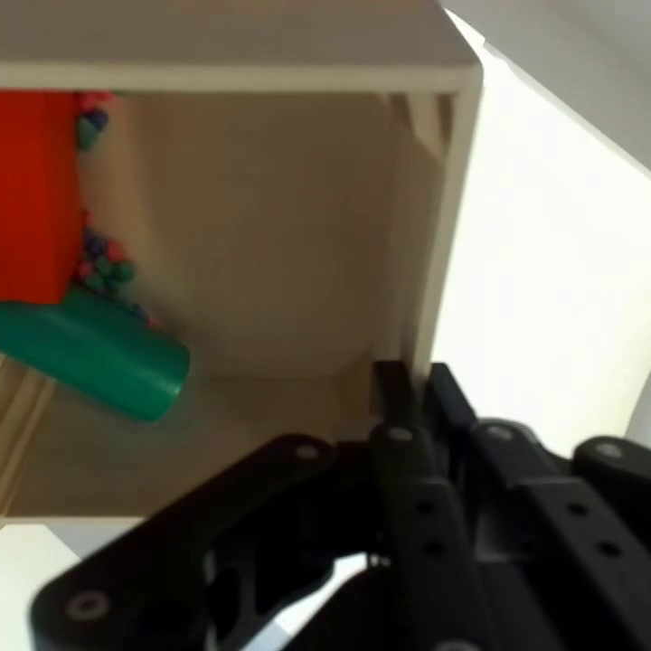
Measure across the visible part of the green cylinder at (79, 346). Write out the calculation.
Physical size ~ 3.0 cm
Edge pixels: (61, 383), (104, 296)
Apparent size = sqrt((104 - 61)**2 + (383 - 296)**2) = 97 px
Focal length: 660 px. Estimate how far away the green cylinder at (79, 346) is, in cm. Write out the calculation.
Distance = focal length * physical size / apparent size = 660 * 3.0 / 97 = 20.4 cm
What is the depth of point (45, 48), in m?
0.12
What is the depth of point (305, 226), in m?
0.21
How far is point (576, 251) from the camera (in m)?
1.22
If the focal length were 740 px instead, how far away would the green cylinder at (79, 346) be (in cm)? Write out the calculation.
Distance = focal length * physical size / apparent size = 740 * 3.0 / 97 = 22.9 cm
